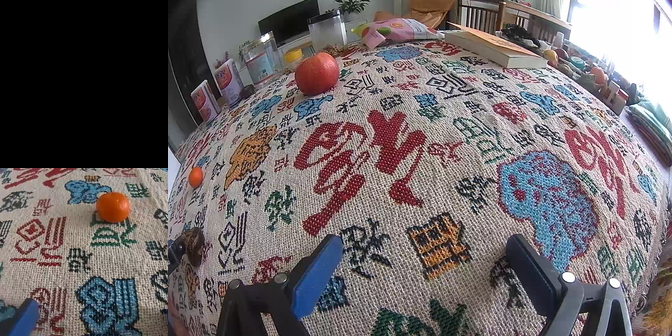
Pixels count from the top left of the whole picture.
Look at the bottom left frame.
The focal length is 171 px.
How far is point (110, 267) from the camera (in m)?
0.136
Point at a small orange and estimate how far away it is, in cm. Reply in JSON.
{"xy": [113, 207], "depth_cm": 15.3}
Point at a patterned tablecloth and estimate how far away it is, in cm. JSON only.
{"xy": [54, 243], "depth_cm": 15.1}
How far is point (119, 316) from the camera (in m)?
0.112
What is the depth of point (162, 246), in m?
0.150
